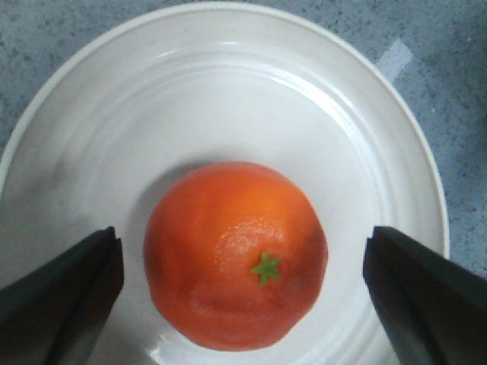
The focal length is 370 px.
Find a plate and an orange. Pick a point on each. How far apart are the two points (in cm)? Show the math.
Plate: at (186, 87), depth ≈ 17.8 cm
Orange: at (236, 252), depth ≈ 11.9 cm
Difference in the image plane ≈ 7.0 cm
Depth difference = 17.8 − 11.9 = 5.9 cm
Distance = √(difference in the image plane² + depth difference²) = √(7.0² + 5.9²) = 9.2 cm
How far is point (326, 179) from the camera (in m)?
0.20
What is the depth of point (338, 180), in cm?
20.0
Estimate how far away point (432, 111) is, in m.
0.23
